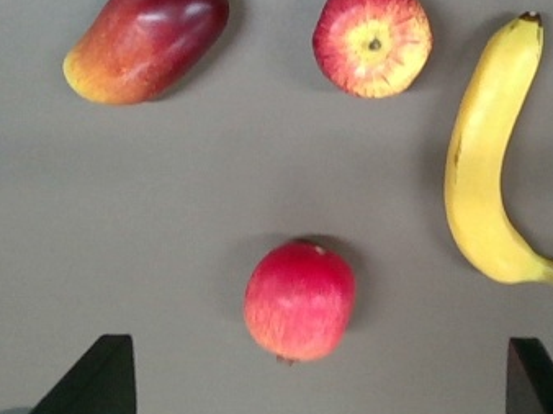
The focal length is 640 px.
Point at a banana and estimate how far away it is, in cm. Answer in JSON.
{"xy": [491, 153], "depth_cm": 41.2}
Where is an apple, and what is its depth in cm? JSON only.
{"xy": [370, 40], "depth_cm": 37.6}
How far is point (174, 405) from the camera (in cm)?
51.9
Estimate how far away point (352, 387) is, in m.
0.502
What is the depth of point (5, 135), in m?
0.476
